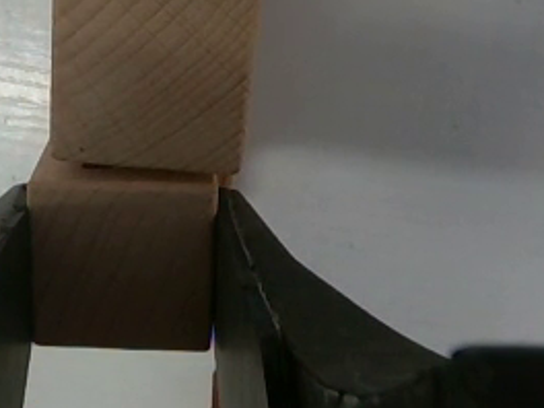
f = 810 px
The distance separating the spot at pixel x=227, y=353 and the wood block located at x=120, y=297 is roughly 24mm.
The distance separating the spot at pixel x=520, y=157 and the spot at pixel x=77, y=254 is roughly 122mm.
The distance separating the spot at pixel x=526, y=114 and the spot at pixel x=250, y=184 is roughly 68mm.
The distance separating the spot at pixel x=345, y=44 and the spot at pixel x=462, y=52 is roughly 27mm.
